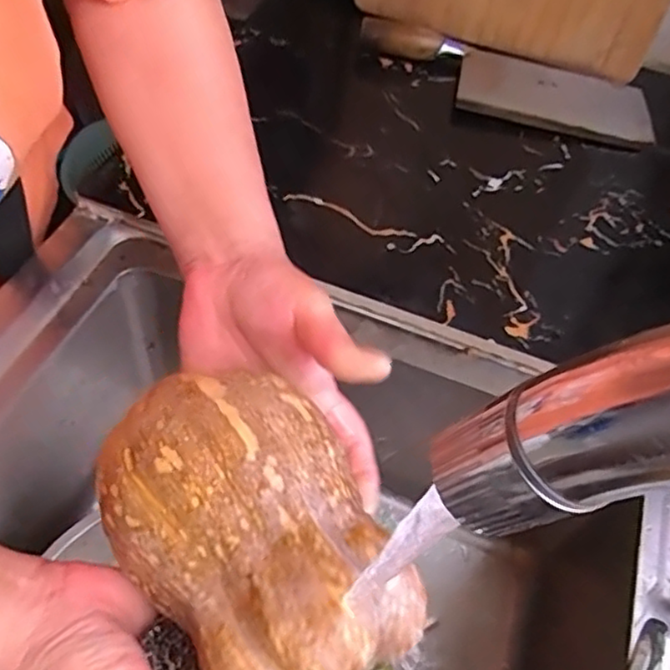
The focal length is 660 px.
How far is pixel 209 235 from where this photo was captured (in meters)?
0.350

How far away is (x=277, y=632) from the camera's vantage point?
0.211 m

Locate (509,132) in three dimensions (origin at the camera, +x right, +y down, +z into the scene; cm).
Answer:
(16.5, -19.2, 64.7)

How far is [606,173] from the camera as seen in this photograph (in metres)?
0.624

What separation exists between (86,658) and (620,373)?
0.717 ft

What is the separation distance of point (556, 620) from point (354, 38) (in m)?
0.654

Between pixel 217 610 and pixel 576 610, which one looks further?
pixel 576 610

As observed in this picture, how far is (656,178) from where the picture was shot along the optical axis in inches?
24.52

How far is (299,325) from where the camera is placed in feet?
1.009

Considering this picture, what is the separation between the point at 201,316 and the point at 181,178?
0.082 m

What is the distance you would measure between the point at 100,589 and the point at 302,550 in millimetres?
94

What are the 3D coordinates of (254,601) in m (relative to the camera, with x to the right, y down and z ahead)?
(-0.028, 0.092, 0.220)

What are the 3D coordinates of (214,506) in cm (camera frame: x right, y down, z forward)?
(-4.4, 6.4, 23.7)

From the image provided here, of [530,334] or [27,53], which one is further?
[530,334]

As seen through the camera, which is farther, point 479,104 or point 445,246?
point 479,104

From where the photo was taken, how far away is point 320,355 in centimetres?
30.2

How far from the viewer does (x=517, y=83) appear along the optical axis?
0.708m

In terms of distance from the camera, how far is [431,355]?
0.491 metres

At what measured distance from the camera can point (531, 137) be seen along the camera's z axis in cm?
64.8

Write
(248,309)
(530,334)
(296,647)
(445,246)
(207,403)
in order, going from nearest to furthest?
(296,647)
(207,403)
(248,309)
(530,334)
(445,246)

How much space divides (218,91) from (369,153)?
25.4cm

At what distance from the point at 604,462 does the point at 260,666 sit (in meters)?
0.164

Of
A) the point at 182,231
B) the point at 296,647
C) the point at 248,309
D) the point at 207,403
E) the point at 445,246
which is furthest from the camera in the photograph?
the point at 445,246
